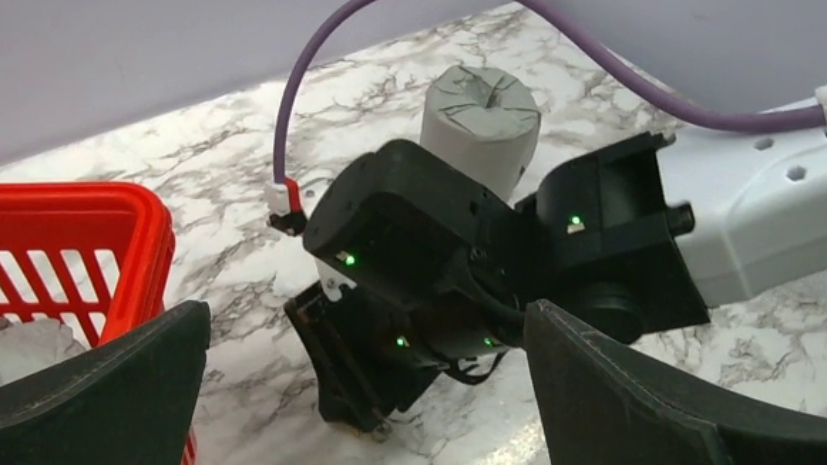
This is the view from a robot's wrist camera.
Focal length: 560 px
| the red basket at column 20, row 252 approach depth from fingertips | 8.8 cm. |
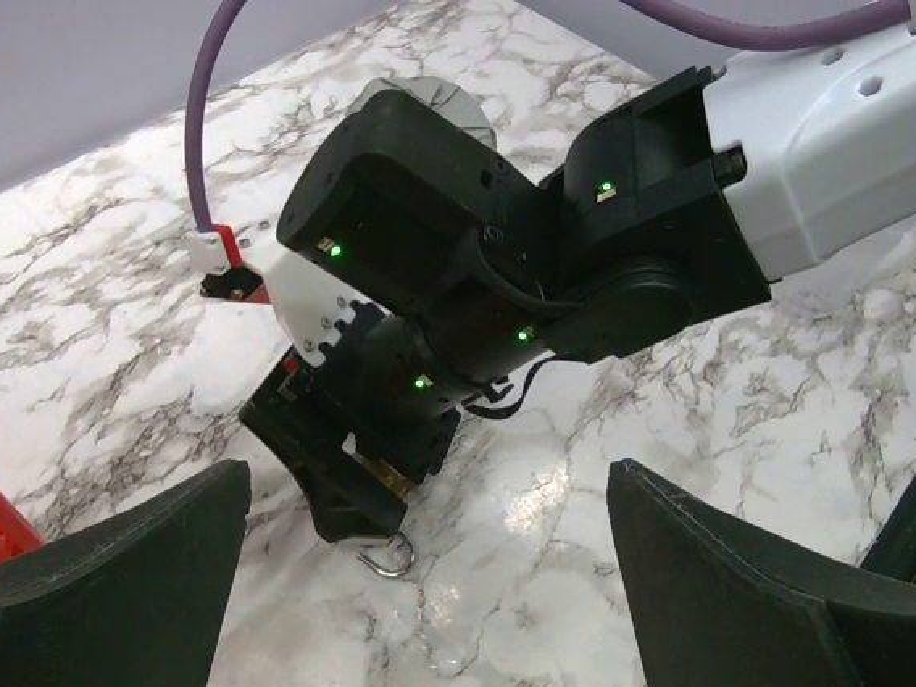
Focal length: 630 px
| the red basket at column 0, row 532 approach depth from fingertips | 2.8 cm. |
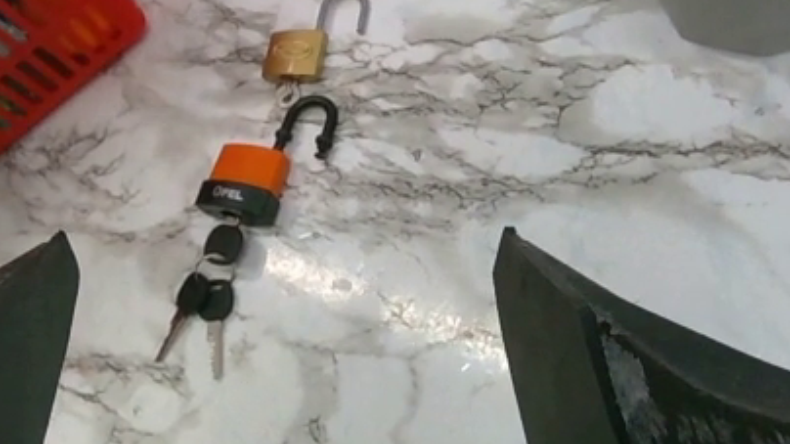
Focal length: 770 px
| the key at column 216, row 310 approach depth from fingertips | 12.8 cm. |
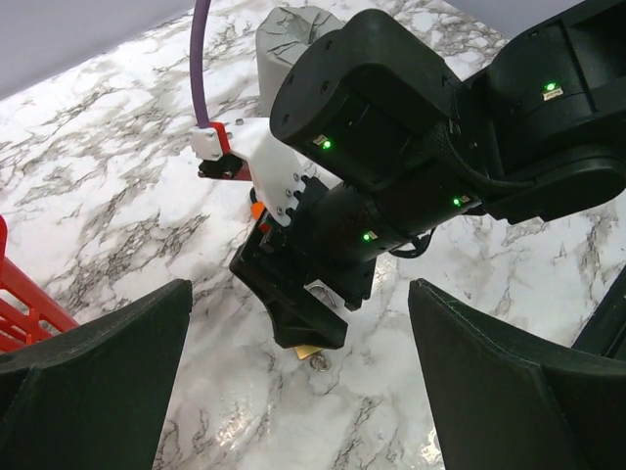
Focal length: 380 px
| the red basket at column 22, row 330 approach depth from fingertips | 1.3 cm. |
